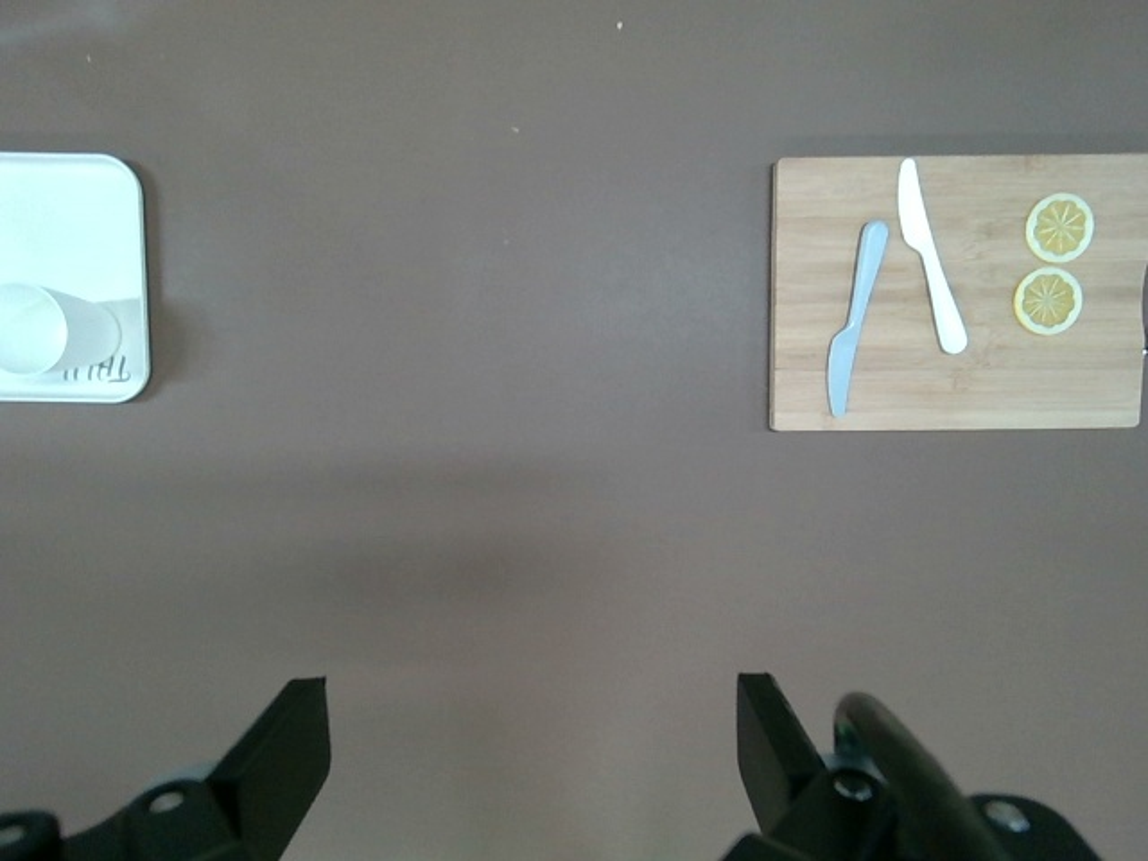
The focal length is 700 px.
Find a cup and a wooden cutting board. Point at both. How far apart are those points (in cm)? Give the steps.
Cup: pixel (54, 330), depth ≈ 59.8 cm
Wooden cutting board: pixel (1017, 377), depth ≈ 62.0 cm
Difference across the image ≈ 85.2 cm
Depth difference = 62.0 − 59.8 = 2.2 cm
Distance = √(difference across the image² + depth difference²) = √(85.2² + 2.2²) = 85.2 cm
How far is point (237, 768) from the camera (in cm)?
11.4
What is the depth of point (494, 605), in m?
0.65
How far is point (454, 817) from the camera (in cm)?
67.4
